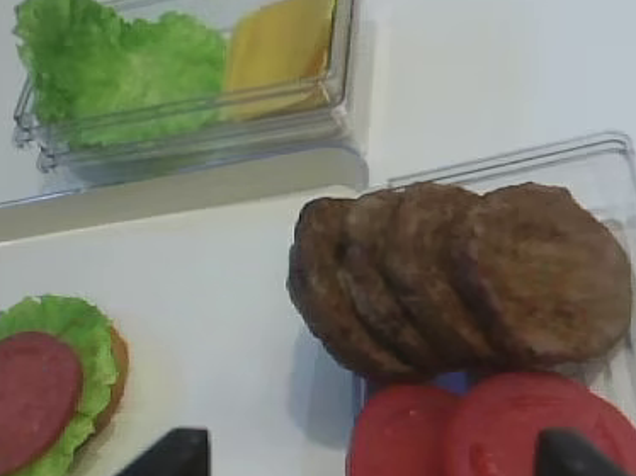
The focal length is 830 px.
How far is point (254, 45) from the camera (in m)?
0.501
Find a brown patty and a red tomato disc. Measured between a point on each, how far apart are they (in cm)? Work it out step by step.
Brown patty: at (541, 276), depth ~ 36.2 cm
Red tomato disc: at (393, 463), depth ~ 32.9 cm
Gap in the image plane ~ 10.0 cm
Depth gap = 36.2 - 32.9 = 3.3 cm
Distance = sqrt(gap in the image plane**2 + depth gap**2) = sqrt(10.0**2 + 3.3**2) = 10.5 cm
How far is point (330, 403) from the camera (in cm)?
40.5
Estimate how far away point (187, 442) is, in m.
0.110
